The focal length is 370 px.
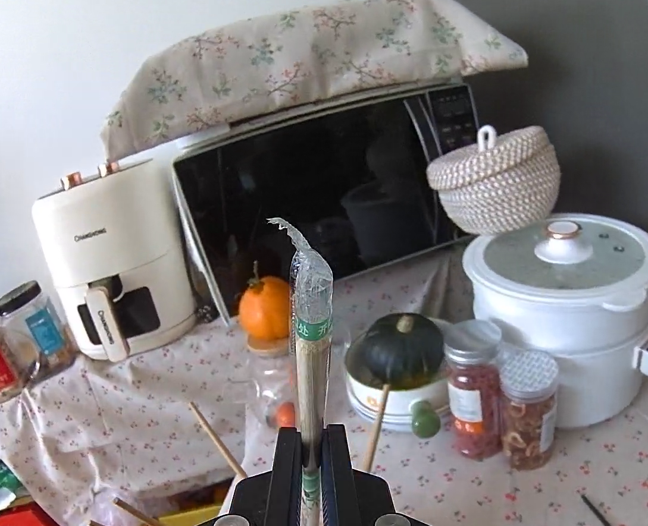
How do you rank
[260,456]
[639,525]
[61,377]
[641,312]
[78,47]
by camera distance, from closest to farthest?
[639,525] → [641,312] → [260,456] → [61,377] → [78,47]

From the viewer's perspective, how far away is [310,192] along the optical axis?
2.010 feet

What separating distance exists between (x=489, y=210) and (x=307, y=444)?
451mm

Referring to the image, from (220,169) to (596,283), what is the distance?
0.465 metres

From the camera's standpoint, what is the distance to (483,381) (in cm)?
39.0

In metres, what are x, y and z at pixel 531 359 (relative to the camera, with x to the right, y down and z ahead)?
(0.200, 0.088, 0.381)

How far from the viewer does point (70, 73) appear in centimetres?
73.1

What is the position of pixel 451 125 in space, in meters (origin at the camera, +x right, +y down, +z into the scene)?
(0.190, -0.210, 0.621)

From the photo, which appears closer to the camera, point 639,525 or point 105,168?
point 639,525

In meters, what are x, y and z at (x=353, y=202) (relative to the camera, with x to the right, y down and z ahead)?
(0.042, -0.088, 0.637)

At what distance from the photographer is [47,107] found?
2.411 feet

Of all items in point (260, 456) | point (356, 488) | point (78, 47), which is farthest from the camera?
point (78, 47)

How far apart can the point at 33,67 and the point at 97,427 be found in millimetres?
731

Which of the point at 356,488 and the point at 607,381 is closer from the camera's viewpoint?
the point at 356,488

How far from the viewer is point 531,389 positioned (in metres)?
0.350

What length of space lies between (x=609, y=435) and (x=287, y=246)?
0.490m

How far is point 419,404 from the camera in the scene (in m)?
0.448

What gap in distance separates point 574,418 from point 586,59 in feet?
1.751

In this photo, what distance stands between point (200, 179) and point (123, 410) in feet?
1.313

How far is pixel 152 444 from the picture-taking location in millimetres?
663

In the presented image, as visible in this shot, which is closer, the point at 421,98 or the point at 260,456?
the point at 260,456

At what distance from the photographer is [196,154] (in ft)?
1.803

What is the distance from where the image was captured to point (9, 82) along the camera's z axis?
691 mm
